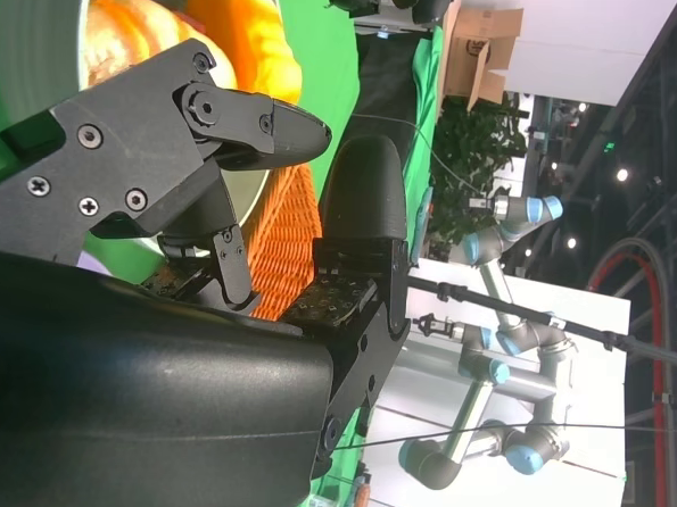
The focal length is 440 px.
> Is the distance from the camera to the potted plant located at (477, 148) smaller than the distance from the camera to pixel (604, 235)?
Yes
> At what distance from the camera does pixel (600, 310) appear? (in feet) Roughly is fine. Reply in plain English.
Roughly 6 ft.
> So which is further, pixel (612, 6) or pixel (566, 86)? Reply in plain English.
My answer is pixel (566, 86).
